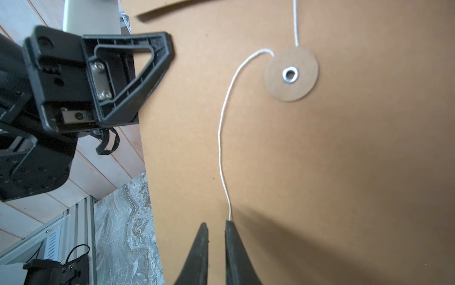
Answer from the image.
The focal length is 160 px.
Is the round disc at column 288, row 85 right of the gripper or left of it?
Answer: Right.
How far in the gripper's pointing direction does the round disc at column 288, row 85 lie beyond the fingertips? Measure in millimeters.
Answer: 21 mm.
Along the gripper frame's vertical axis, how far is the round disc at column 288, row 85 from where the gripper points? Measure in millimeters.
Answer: Up by 75 mm.
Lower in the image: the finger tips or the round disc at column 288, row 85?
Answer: The finger tips.
